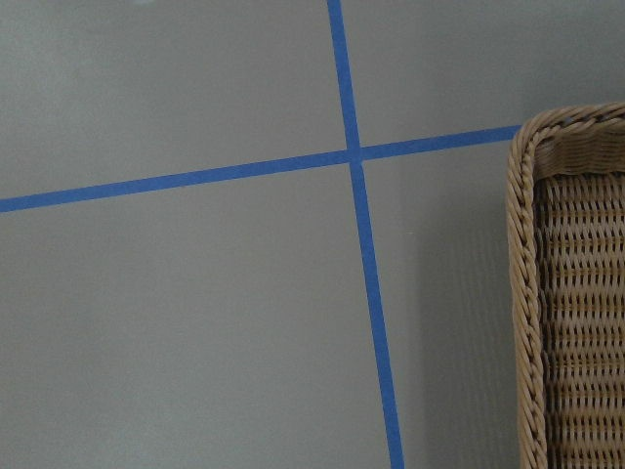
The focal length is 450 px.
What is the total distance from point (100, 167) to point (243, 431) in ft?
0.764

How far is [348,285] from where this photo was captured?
0.344m

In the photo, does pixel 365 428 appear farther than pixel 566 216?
Yes

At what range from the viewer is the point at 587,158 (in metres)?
0.305

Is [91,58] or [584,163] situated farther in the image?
[91,58]

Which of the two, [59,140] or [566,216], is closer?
[566,216]

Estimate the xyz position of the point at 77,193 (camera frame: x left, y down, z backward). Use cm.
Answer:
(18.4, -3.3, -35.6)

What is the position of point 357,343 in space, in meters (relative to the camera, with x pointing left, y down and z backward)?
(-0.034, 0.081, -0.343)

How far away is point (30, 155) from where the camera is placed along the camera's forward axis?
35.8 centimetres

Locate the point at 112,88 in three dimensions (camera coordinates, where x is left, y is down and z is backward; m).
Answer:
(0.157, -0.116, -0.355)

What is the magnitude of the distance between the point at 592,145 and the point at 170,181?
0.297 m

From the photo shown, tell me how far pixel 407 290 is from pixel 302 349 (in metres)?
0.092

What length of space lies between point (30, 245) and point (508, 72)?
392 millimetres

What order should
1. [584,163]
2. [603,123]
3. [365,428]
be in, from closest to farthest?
1. [603,123]
2. [584,163]
3. [365,428]

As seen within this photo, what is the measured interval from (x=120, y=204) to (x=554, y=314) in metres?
0.332

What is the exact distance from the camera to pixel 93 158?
356mm

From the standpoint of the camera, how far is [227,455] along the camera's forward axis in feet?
1.139

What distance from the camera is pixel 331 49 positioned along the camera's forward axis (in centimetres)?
34.7

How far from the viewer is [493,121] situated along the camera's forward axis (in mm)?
340

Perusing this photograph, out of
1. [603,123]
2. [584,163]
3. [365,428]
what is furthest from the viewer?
[365,428]

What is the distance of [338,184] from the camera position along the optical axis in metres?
0.346

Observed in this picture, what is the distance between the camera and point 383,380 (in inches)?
13.45

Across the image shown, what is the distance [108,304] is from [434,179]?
268 mm
